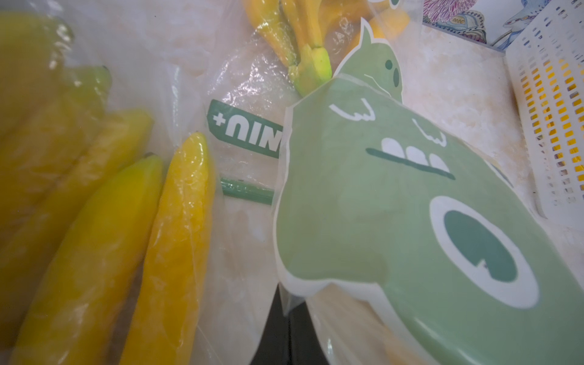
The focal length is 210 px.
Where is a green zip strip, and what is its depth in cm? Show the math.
Position in the image: (238, 189)
Edges: (221, 185), (273, 196)
Apparent span = √((273 - 221)² + (196 - 185)²) = 53 px
Actual span ≈ 4.3 cm
Distance from the camera = focal length × actual span / apparent span = 210 × 4.3 / 53 = 17.0 cm
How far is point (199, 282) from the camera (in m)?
0.117
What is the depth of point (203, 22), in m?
0.202
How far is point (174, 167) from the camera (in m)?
0.120
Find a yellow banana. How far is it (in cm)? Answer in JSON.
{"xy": [82, 293], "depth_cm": 9.5}
